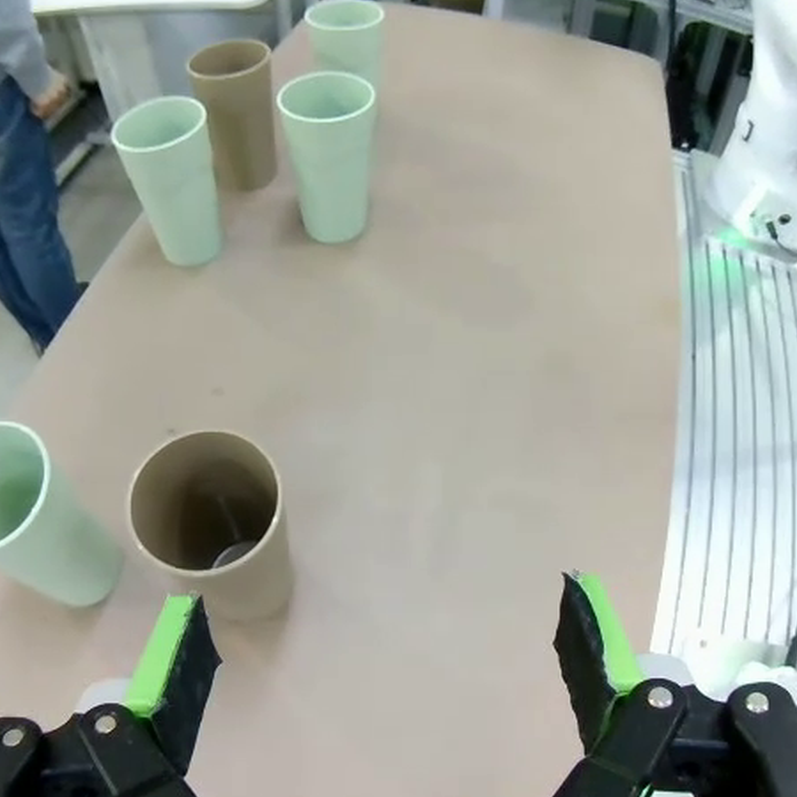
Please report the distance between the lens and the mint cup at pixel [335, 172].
56.9 cm
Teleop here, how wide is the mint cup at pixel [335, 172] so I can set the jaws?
7.5 cm
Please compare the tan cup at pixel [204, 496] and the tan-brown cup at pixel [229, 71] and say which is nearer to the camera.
The tan cup
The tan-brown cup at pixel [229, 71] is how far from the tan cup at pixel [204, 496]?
47.8 cm
